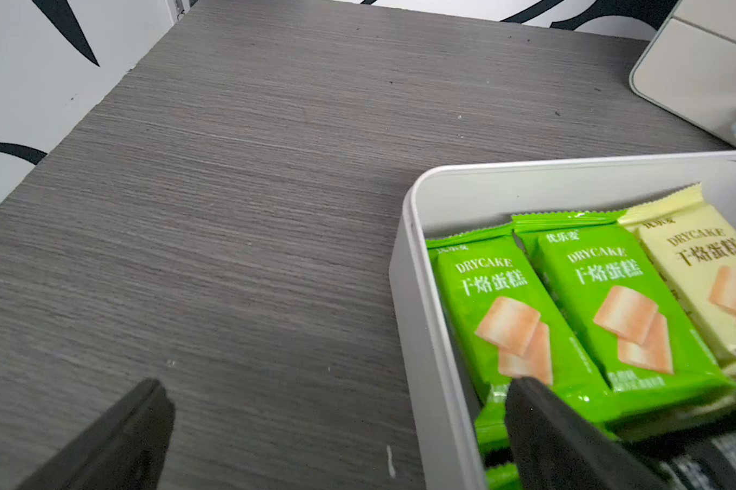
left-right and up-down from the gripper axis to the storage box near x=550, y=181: 10.5 centimeters to the right, 1.8 centimeters up
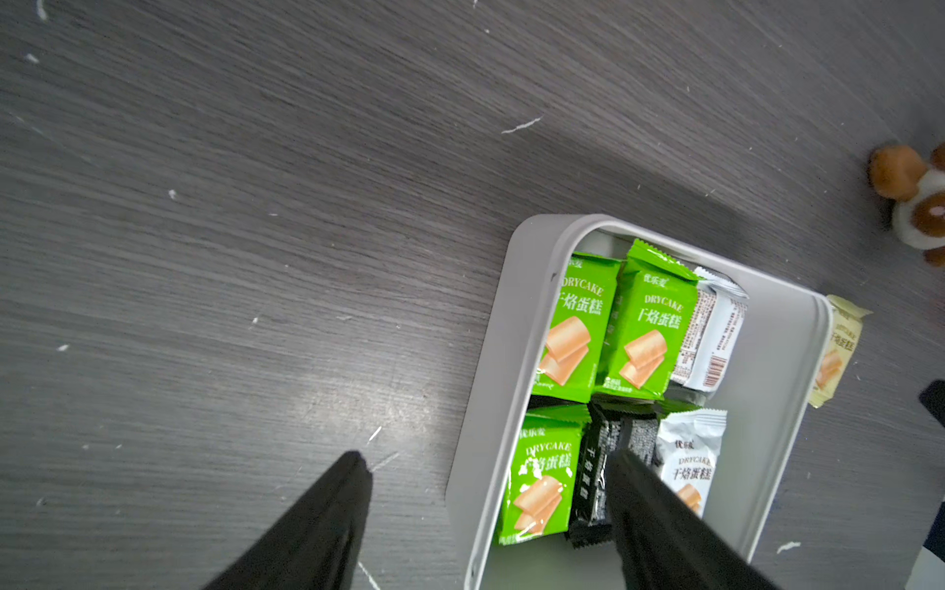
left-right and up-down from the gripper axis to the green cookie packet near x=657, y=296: 9.8 centimeters to the right, 0.3 centimeters up
